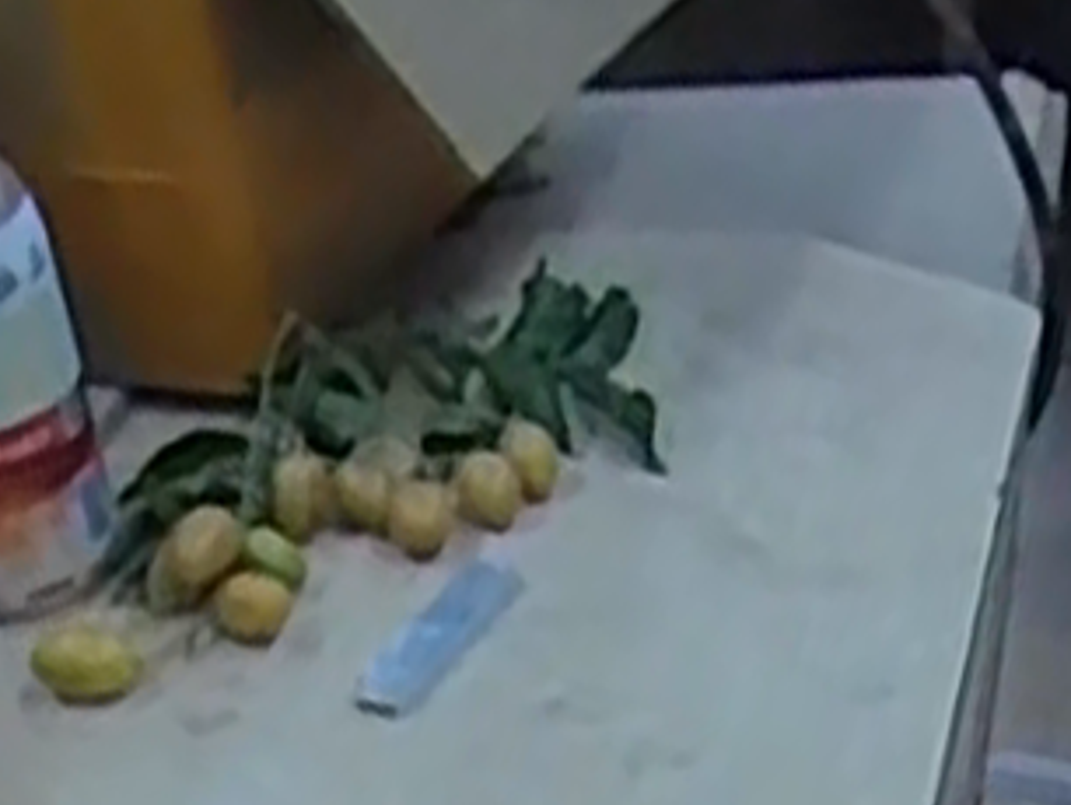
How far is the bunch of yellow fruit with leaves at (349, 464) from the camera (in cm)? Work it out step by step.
Edge pixels: (30, 667), (648, 392)
Physical size ≈ 22.0 cm
Size in the image = √((648 - 30)² + (667 - 392)²) = 676 px
Focal length ≈ 2510 px
Depth = focal length × physical size / size in the image = 2510 × 22.0 / 676 = 81.7 cm
